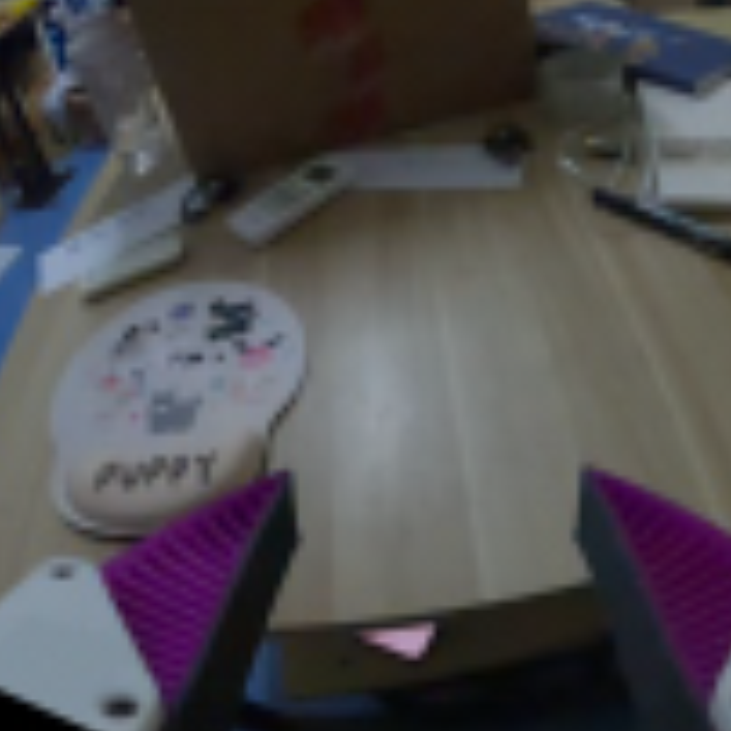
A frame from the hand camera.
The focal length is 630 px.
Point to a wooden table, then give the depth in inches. 481,372, 16.9 in
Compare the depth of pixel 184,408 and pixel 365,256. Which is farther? pixel 365,256
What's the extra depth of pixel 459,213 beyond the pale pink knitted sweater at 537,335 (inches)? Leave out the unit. Not in frame.
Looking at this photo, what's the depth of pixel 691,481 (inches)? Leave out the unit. 13.1
